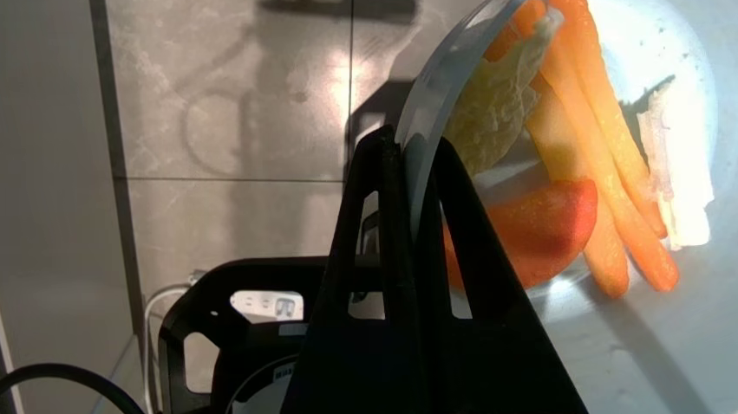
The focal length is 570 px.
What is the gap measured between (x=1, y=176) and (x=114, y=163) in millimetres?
383

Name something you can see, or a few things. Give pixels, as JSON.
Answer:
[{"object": "scraps", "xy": [580, 141]}]

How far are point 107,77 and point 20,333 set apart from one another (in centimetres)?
42.5

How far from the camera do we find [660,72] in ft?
0.654

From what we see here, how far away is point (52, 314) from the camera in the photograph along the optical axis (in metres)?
0.658

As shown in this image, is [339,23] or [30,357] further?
[339,23]

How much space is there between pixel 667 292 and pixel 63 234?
0.672 metres

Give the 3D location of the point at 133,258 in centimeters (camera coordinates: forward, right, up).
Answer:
(99.1, -41.8, -9.0)

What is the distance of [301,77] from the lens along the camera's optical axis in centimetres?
87.2

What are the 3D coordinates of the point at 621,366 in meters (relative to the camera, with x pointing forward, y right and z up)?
(0.204, 0.089, -0.056)

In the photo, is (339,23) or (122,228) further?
(122,228)

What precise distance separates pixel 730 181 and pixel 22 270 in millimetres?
629

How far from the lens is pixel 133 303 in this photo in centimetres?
103.0

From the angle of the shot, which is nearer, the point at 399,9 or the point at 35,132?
the point at 35,132

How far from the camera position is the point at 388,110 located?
2.968ft

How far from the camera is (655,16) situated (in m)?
0.191

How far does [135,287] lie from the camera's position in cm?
101.6

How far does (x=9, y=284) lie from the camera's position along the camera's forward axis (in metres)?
0.561
